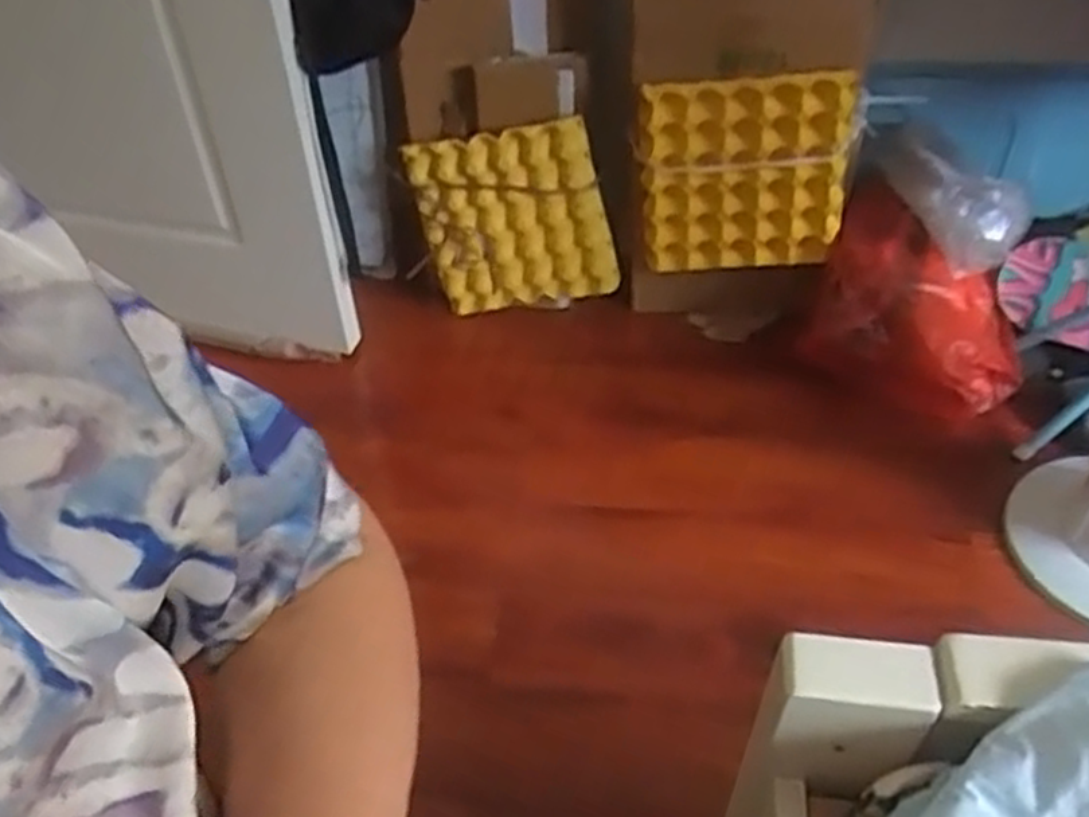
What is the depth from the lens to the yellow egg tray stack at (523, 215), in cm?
155.1
